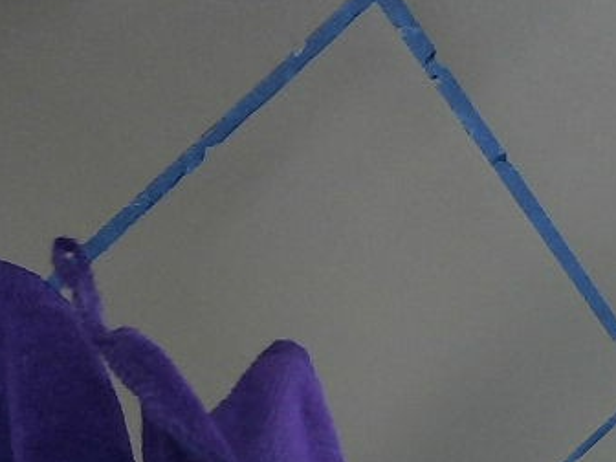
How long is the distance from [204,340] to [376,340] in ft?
0.344

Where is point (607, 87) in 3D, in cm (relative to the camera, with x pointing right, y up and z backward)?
(16.1, 7.8, -46.3)

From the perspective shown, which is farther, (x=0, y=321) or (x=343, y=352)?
(x=343, y=352)

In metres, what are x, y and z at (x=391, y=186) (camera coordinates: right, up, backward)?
(0.042, 0.023, -0.432)

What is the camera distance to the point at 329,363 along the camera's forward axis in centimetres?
47.6

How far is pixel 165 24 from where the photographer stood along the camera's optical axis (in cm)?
33.8

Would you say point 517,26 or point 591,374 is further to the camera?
point 591,374

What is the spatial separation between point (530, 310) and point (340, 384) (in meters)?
0.130

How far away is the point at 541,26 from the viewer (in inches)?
16.63

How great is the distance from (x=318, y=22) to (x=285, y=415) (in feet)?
0.707

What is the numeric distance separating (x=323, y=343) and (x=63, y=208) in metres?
0.171

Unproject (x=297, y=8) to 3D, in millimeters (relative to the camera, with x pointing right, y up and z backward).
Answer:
(-4, 95, -360)

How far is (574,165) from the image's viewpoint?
481 mm

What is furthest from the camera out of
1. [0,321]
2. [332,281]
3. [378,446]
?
[378,446]

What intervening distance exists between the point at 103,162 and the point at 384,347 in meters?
0.208

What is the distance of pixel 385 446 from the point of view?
0.533 meters

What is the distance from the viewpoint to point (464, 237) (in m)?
0.472

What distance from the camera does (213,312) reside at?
1.387 feet

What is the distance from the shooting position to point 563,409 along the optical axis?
1.950 ft

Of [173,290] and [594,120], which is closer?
[173,290]

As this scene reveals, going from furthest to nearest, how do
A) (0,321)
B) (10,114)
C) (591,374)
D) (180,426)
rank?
1. (591,374)
2. (10,114)
3. (0,321)
4. (180,426)

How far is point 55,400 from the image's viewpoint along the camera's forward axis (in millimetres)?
189

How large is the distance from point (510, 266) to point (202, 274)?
7.52 inches
